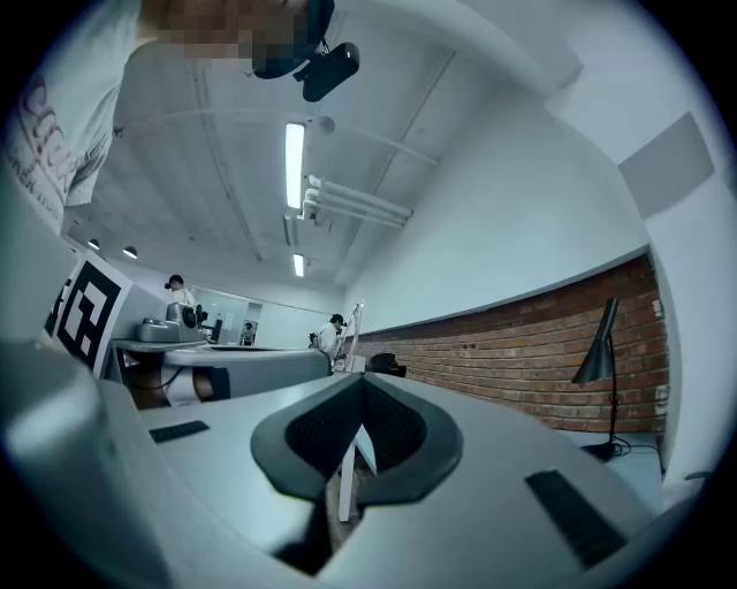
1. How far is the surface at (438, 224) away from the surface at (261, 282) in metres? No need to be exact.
Approximately 4.9 m
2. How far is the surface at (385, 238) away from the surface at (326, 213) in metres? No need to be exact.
Approximately 1.1 m
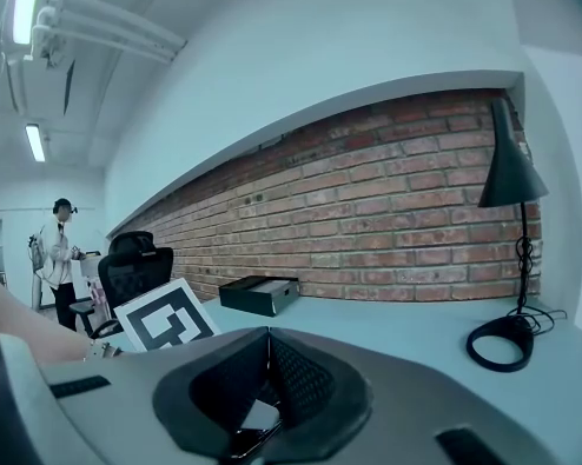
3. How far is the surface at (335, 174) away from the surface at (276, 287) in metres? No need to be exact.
Approximately 0.5 m
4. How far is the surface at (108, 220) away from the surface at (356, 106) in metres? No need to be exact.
Approximately 4.2 m
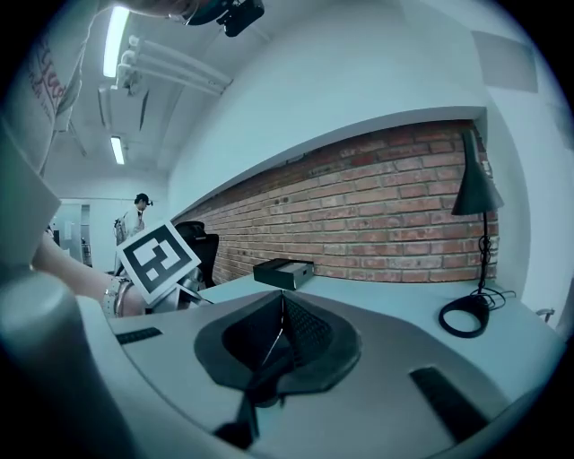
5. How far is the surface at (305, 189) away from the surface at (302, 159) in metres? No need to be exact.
Approximately 0.2 m
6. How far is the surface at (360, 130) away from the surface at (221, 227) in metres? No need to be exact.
Approximately 1.4 m
